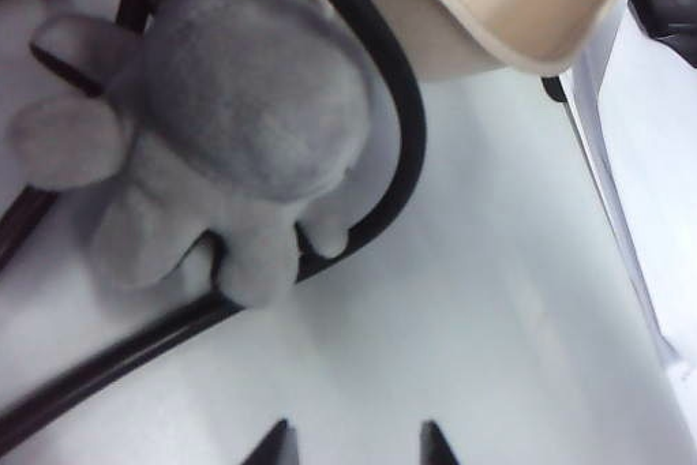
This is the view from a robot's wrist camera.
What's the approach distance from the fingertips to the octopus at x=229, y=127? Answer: 0.053 meters
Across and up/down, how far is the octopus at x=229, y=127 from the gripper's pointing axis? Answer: Left: 0.030 meters / up: 0.027 meters
